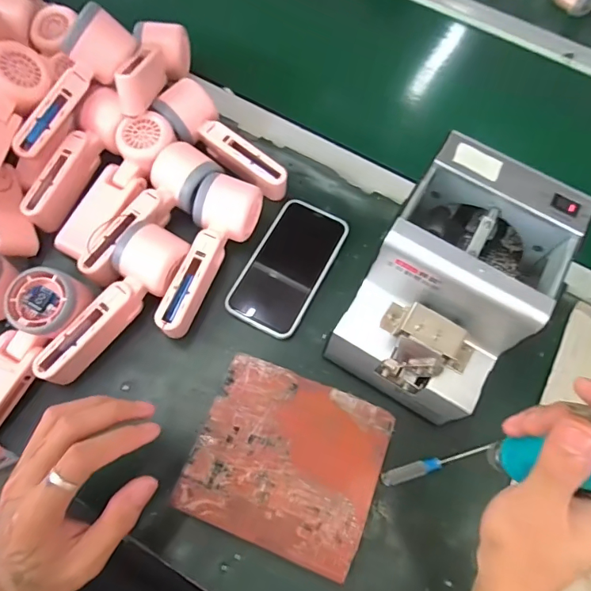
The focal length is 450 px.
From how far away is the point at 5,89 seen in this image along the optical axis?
0.436 m

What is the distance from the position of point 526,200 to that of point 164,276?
308mm

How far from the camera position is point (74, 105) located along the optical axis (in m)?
0.453

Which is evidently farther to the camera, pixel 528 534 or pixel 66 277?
pixel 66 277

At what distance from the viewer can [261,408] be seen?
1.214 ft

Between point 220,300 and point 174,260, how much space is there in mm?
59

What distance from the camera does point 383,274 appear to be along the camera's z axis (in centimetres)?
37.1

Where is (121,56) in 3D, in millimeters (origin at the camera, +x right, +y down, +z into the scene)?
(-183, -252, 474)

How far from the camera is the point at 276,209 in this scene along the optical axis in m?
0.484

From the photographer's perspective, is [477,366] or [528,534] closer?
[528,534]

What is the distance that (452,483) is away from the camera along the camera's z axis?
0.385m

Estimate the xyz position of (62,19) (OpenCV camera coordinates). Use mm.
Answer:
(-262, -310, 506)

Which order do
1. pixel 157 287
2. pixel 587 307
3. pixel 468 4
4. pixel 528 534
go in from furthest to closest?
pixel 468 4 > pixel 587 307 > pixel 157 287 > pixel 528 534

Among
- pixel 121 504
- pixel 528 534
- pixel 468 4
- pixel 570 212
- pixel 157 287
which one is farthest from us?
pixel 468 4

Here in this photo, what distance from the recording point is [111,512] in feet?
0.973

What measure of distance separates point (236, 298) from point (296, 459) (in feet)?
0.542

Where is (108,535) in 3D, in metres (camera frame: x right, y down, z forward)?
(-0.123, 0.157, 0.295)

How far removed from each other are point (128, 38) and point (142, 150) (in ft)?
0.431

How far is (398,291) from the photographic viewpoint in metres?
0.367

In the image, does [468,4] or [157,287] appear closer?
[157,287]

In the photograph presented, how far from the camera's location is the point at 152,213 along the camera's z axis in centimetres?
44.1

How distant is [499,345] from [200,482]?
10.19 inches

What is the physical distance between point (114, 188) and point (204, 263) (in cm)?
13.0
